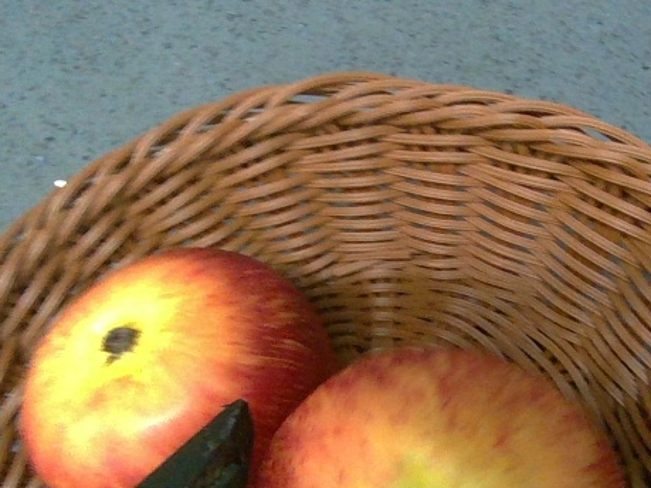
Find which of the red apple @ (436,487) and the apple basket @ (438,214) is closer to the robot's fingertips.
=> The red apple.
